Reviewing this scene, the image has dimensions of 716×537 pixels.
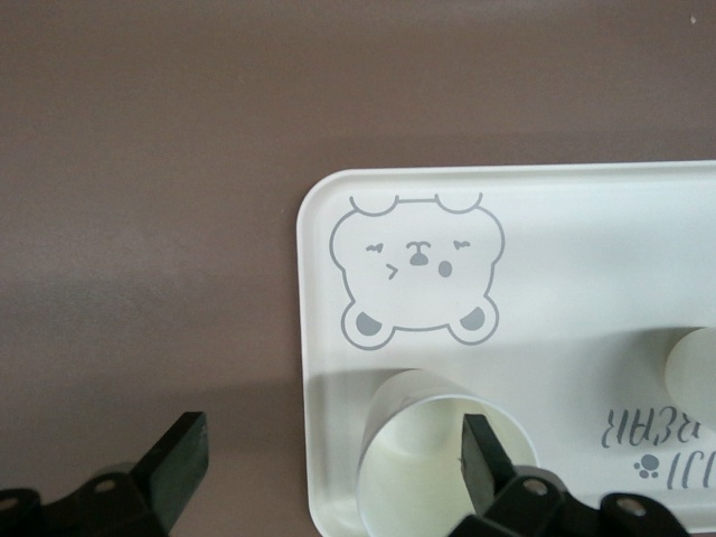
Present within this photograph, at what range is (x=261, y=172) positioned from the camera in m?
0.254

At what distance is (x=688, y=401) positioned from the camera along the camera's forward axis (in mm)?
252

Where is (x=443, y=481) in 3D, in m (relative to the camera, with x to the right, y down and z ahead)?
(0.048, 0.121, 0.251)

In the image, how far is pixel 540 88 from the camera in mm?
260

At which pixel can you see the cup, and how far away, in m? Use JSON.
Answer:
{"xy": [421, 448], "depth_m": 0.258}

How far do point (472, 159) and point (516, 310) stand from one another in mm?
94

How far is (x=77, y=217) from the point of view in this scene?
251 millimetres

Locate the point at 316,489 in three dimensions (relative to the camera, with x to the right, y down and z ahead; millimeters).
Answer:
(-27, 126, 253)

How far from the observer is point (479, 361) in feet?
0.851

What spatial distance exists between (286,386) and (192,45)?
0.208 metres

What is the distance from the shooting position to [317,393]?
0.255 meters

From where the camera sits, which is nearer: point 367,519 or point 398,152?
point 367,519

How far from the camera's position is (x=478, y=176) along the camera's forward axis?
0.255 metres

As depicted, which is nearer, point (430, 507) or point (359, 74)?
point (430, 507)

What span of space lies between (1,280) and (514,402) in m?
0.310

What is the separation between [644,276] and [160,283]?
291 millimetres

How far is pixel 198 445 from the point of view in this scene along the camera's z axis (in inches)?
5.65
